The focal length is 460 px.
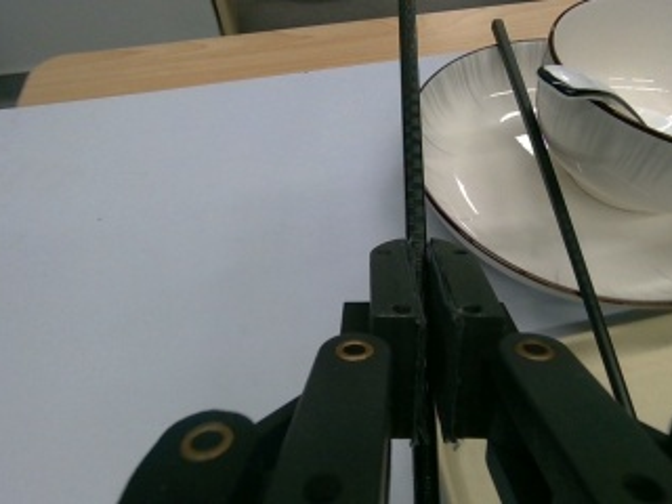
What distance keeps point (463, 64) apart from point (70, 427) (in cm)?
25.7

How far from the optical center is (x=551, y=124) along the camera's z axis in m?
0.19

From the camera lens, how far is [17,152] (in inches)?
10.90

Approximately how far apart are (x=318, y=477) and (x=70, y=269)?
0.705 ft

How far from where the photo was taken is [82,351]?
0.653 feet

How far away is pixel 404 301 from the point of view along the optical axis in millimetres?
79

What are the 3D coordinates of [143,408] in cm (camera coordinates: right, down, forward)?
(-7.4, 6.1, 18.3)

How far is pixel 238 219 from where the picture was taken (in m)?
0.24

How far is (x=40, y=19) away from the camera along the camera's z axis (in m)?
1.15

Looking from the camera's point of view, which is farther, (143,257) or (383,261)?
(143,257)

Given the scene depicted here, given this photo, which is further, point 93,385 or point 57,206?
point 57,206

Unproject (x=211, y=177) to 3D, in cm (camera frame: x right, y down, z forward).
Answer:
(-6.8, -4.1, 25.5)

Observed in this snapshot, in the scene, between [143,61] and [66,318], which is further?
[143,61]

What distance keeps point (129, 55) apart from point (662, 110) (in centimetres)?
36.7

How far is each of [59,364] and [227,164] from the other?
0.415ft

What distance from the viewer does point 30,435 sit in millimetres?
180

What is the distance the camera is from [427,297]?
92 mm

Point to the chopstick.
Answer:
(410, 148)
